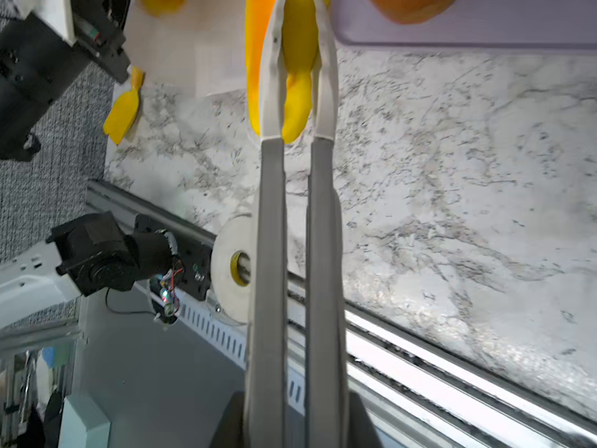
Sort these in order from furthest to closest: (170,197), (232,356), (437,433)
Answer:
1. (170,197)
2. (232,356)
3. (437,433)

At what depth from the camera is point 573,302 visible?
0.851 feet

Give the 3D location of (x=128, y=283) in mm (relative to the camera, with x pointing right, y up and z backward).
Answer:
(-222, -72, -483)

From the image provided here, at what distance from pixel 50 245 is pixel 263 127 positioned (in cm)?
44.7

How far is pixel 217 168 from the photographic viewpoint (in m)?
0.494

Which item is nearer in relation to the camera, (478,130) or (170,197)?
(478,130)

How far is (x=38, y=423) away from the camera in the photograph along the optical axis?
108.5cm

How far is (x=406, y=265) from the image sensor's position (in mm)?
334

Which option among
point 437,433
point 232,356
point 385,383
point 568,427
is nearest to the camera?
point 568,427

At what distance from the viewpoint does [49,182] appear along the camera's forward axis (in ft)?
2.277

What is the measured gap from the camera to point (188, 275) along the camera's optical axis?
20.56 inches

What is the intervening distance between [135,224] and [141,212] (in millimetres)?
21

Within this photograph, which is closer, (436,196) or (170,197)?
(436,196)

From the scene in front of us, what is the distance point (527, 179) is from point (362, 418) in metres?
0.258

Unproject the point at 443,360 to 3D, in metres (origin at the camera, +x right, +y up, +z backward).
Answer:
(0.124, -0.108, -0.317)

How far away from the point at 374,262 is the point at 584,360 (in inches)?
6.61

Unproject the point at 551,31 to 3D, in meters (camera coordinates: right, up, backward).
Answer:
(0.184, 0.132, -0.258)

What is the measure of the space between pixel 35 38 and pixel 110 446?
0.683m

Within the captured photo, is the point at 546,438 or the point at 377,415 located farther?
the point at 377,415

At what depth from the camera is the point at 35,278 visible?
0.413 meters

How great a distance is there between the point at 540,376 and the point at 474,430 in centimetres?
7.2

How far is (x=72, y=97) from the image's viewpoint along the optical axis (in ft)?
2.246

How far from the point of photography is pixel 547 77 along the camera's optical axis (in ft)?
0.861
